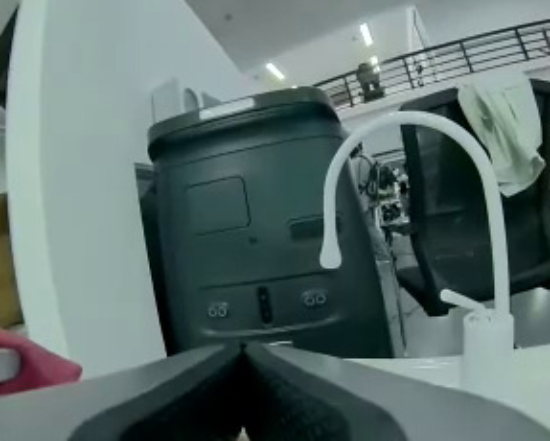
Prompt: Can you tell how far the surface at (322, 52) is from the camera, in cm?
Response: The camera is 538.1 centimetres from the surface at (322, 52).

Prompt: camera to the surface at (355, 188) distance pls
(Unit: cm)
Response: Somewhere near 72.1 centimetres.

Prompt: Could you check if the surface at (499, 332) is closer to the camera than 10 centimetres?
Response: Nope

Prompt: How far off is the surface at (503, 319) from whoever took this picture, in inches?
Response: 10.7 inches, roughly.

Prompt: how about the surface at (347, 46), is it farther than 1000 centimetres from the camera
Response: Nope

